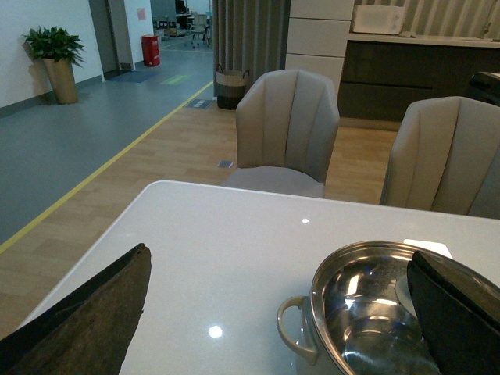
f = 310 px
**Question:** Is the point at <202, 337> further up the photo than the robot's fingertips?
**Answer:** No

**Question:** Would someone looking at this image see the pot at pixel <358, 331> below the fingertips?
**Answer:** Yes

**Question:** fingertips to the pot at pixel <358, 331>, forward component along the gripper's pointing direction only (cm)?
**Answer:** 19.2cm

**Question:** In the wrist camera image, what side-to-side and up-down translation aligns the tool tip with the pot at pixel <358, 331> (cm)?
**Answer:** Right by 13.9cm; down by 30.4cm

